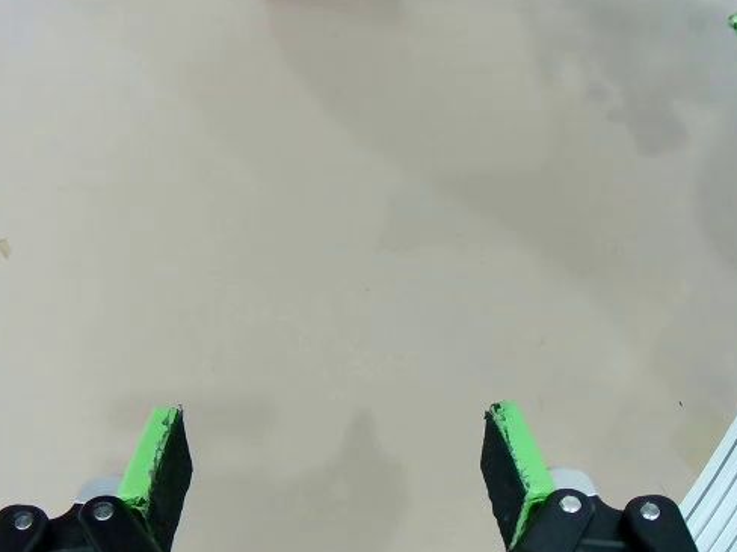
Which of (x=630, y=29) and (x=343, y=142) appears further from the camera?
(x=630, y=29)

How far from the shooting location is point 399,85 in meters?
0.308

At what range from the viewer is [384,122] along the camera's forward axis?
302 millimetres

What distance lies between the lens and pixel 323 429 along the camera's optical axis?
27.0 centimetres

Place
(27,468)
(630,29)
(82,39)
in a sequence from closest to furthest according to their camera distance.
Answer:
(27,468) < (82,39) < (630,29)

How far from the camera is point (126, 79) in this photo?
11.21 inches

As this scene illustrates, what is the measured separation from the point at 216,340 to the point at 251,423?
0.046 metres

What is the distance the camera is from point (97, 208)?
27.1cm

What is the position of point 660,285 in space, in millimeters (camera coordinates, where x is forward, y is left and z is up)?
(313, -185, -5)

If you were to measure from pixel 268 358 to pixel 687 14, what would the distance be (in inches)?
16.50

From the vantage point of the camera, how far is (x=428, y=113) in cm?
30.7

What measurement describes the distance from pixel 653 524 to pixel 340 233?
22.4cm

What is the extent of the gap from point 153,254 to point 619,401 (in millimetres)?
278

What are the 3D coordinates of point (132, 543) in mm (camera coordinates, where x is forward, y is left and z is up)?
(80, 40, -46)

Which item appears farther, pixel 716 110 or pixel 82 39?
pixel 716 110

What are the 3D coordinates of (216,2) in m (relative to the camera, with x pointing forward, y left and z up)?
(0.301, 0.093, 0.171)

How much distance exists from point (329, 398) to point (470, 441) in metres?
0.079

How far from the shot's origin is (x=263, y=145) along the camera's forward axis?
29.0 centimetres

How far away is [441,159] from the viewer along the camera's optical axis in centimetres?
30.3

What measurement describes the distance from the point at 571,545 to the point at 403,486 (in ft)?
0.650

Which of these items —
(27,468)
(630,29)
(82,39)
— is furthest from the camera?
(630,29)

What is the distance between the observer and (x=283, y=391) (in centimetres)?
27.0

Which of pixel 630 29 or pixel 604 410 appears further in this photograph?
pixel 630 29
